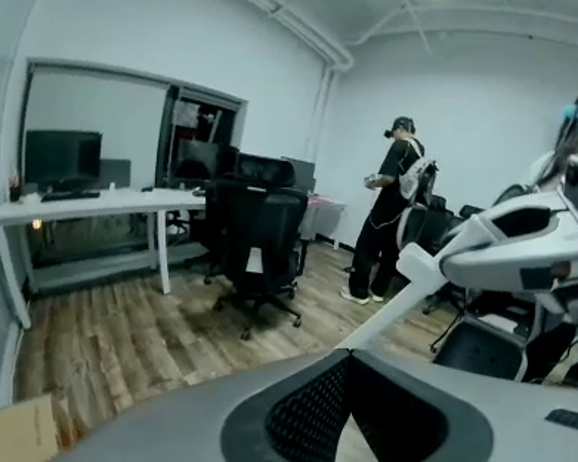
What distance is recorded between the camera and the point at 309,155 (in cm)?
335.6

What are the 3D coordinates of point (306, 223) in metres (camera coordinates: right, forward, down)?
(0.280, 3.645, -0.120)

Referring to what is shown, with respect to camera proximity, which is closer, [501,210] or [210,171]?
[501,210]

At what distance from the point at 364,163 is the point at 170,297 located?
9.222 ft

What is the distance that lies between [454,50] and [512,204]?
3.421m

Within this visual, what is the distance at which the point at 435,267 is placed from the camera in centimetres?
14.8

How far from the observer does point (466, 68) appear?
183.2 cm

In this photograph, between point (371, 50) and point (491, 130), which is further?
point (371, 50)

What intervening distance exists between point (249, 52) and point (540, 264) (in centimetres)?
307.4

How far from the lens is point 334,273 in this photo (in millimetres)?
2547

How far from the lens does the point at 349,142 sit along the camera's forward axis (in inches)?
123.98

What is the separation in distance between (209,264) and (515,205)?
259.5 cm

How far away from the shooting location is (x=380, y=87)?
2700 mm

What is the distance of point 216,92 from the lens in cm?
227.8

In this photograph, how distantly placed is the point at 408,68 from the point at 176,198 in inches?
124.79

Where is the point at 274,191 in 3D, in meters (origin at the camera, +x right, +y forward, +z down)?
(-0.079, 1.179, -0.206)

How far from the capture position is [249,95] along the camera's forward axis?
98.02 inches

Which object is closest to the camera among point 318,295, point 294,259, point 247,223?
point 247,223

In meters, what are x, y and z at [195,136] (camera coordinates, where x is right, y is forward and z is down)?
(-1.069, 2.461, -1.039)

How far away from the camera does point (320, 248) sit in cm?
336.0

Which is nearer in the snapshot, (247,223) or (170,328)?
(247,223)

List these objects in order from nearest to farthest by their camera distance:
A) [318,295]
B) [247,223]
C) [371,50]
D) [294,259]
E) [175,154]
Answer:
[247,223] → [294,259] → [318,295] → [175,154] → [371,50]

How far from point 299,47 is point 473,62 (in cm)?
226.1
